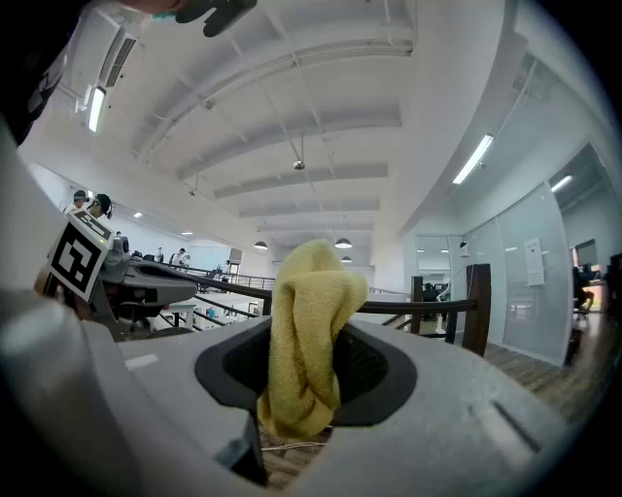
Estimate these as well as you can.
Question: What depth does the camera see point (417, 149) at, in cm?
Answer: 145.8

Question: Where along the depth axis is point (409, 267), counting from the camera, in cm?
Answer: 295.9

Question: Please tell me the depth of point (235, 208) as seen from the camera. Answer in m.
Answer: 5.325

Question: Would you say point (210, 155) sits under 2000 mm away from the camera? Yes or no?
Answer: No

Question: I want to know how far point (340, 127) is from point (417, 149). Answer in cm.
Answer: 126.9

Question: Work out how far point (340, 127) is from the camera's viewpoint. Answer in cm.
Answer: 202.7

